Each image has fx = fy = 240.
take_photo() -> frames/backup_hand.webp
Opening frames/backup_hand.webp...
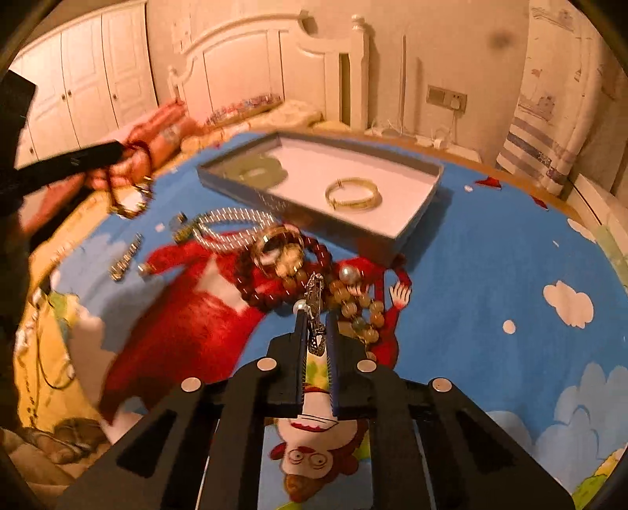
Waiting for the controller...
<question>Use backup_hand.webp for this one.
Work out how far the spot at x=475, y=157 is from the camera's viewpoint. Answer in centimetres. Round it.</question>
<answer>Somewhere near 76 cm.</answer>
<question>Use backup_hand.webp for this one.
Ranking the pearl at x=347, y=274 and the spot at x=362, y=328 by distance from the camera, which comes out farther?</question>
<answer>The pearl at x=347, y=274, by depth.</answer>
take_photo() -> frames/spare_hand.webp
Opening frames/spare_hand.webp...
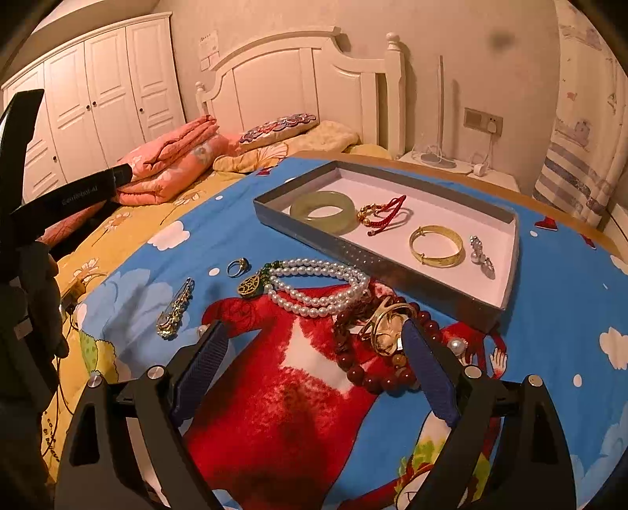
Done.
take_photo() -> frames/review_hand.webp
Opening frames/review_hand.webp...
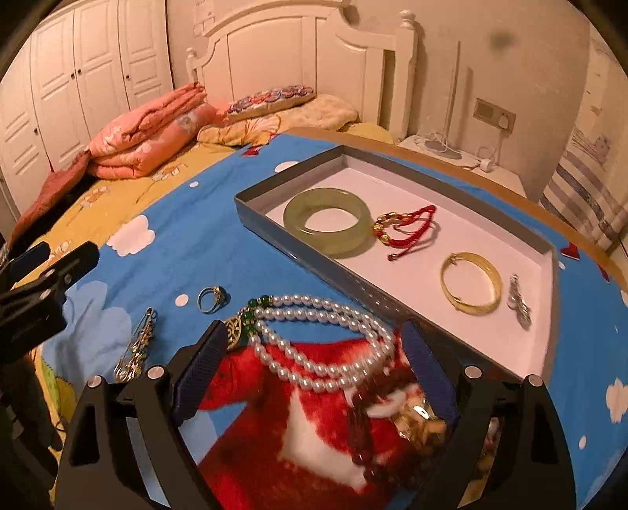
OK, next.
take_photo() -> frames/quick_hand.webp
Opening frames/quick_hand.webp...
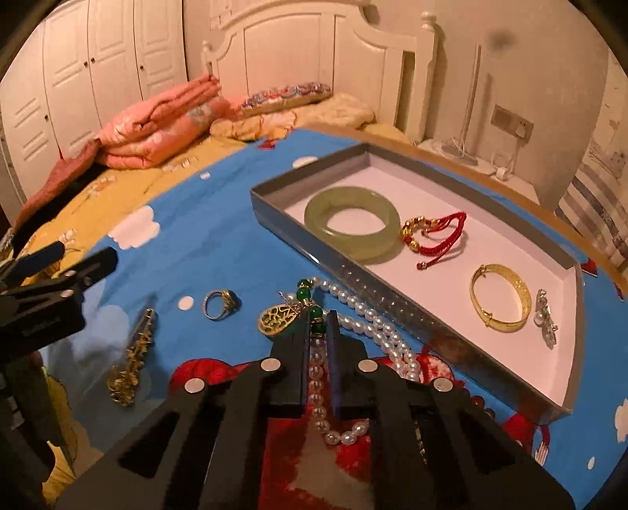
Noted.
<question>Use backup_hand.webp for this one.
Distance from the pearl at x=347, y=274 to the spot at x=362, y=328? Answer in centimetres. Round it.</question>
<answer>Around 4 cm, point to point.</answer>
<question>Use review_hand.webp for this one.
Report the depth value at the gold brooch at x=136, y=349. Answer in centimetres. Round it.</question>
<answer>13 cm from the camera.</answer>
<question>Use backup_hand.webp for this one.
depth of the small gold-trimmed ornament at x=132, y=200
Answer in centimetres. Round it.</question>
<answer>That's 31 cm.</answer>
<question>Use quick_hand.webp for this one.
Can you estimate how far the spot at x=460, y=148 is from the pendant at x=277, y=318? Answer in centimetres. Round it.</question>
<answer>Roughly 94 cm.</answer>
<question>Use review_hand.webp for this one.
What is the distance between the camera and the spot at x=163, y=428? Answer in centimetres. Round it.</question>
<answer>4 cm.</answer>
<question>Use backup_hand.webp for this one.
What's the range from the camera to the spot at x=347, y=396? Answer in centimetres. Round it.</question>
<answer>I'd say 7 cm.</answer>
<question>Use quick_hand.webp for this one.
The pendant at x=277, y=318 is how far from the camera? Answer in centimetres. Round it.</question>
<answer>That's 14 cm.</answer>
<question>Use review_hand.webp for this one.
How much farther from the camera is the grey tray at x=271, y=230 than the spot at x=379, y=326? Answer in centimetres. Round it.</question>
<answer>About 4 cm further away.</answer>
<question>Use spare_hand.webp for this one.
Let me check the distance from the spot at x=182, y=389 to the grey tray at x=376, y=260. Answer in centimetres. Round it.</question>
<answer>It's about 17 cm.</answer>
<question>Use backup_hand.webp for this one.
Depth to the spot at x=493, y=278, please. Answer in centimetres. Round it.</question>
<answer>About 17 cm from the camera.</answer>
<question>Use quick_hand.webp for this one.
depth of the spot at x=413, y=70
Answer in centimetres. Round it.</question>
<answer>Close to 67 cm.</answer>
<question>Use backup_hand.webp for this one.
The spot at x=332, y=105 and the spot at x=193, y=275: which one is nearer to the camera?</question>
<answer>Closer: the spot at x=193, y=275</answer>
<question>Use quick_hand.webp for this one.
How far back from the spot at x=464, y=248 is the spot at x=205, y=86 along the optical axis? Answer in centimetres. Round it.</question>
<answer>Roughly 64 cm farther from the camera.</answer>
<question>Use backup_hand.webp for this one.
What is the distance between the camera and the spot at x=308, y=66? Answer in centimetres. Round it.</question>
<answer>The spot at x=308, y=66 sits about 88 cm away.</answer>
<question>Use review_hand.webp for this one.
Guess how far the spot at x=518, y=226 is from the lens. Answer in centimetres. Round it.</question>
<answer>The spot at x=518, y=226 sits about 19 cm away.</answer>
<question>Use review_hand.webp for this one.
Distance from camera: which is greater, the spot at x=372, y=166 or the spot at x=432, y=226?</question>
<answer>The spot at x=372, y=166 is the farther one.</answer>
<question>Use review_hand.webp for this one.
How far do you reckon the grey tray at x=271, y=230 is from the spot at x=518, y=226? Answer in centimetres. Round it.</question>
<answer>About 25 cm, straight-line.</answer>
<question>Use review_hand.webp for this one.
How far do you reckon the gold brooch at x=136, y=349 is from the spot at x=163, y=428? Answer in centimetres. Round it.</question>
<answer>That's roughly 13 cm.</answer>
